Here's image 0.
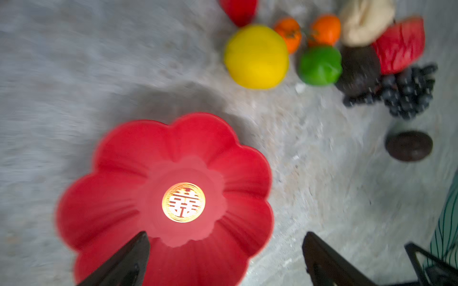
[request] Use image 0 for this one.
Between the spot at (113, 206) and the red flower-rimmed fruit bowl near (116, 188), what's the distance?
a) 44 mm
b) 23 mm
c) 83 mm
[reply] b
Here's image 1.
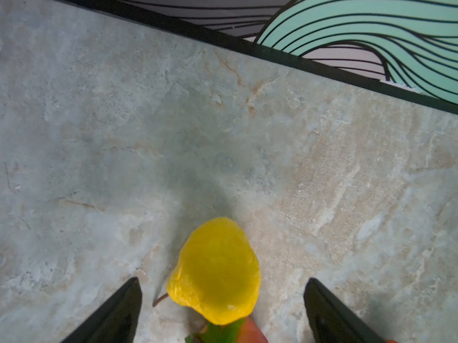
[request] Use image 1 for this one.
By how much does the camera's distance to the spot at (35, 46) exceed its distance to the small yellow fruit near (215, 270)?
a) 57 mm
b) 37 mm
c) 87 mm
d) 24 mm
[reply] b
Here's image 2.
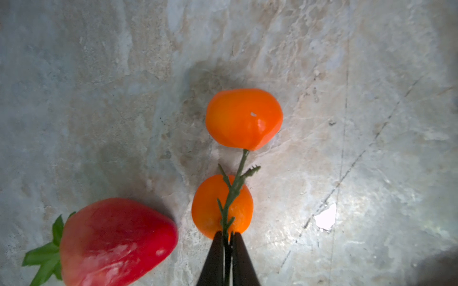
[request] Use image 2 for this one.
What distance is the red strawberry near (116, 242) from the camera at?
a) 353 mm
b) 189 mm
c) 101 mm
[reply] c
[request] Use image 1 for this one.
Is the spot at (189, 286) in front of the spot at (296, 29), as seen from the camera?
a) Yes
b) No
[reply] a
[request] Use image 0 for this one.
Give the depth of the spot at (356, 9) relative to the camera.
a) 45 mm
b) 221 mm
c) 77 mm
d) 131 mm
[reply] b
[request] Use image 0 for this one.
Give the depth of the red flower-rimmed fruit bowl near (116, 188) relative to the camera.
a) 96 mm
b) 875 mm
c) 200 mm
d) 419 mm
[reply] c
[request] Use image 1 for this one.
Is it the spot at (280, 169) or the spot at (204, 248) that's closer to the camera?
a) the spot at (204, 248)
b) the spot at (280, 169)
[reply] a
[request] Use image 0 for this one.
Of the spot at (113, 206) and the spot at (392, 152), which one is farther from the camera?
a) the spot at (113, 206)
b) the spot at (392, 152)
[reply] b
